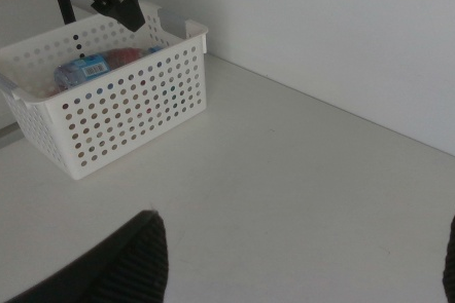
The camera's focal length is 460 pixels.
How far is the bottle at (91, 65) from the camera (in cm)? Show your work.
True span ≈ 13.6 cm
Opposite edges: (55, 81), (136, 48)
Span in the image = sqrt((136 - 55)^2 + (81 - 48)^2) = 87 px
Distance from the camera = focal length * true span / span in the image = 460 * 13.6 / 87 = 71.9 cm
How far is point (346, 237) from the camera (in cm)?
55.3
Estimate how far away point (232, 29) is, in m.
0.85
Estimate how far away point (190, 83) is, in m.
0.72
